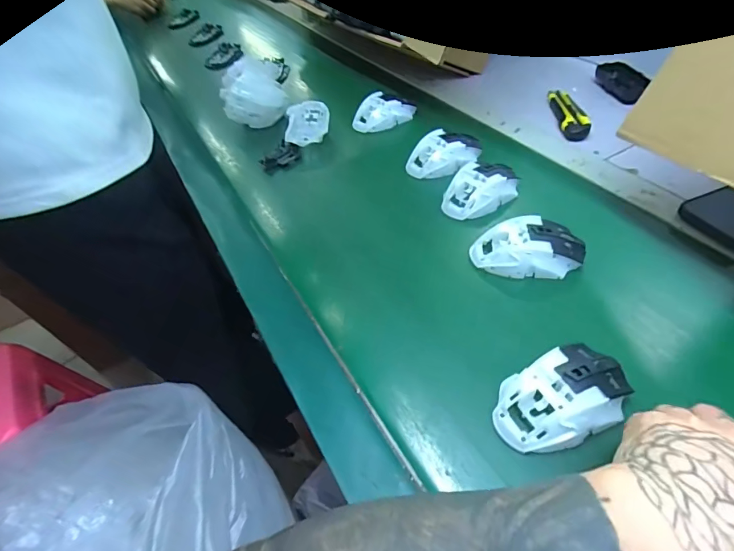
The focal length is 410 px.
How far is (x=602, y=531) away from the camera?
0.195 meters

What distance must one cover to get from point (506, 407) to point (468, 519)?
0.127m

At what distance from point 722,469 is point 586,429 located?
10.6 centimetres

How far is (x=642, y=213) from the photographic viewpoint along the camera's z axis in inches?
19.39

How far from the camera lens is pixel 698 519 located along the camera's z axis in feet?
0.621

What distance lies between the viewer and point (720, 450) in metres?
0.216

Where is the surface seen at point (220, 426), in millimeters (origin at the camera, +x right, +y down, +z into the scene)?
(-181, 187, 508)

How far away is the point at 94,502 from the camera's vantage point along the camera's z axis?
58.4 centimetres

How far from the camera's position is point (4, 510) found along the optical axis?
587mm

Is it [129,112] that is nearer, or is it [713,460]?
[713,460]

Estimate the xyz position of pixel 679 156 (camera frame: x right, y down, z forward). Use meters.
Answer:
(0.319, -0.122, 0.418)

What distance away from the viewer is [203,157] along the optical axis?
0.673 metres

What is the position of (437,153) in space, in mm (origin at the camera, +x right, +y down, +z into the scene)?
(99, -170, 571)

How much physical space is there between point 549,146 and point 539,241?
9.60 inches

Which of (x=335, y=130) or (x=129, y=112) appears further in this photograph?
(x=335, y=130)

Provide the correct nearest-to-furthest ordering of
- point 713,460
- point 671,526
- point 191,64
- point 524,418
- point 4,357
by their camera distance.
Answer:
point 671,526 → point 713,460 → point 524,418 → point 4,357 → point 191,64

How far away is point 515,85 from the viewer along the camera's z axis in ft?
2.426

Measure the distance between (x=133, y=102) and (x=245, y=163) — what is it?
171 millimetres

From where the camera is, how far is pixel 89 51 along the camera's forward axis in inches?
19.38

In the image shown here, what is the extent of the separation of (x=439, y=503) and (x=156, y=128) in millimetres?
785

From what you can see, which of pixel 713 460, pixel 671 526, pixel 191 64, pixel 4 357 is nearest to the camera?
pixel 671 526

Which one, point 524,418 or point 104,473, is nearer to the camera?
point 524,418

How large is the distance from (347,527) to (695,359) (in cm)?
36.3
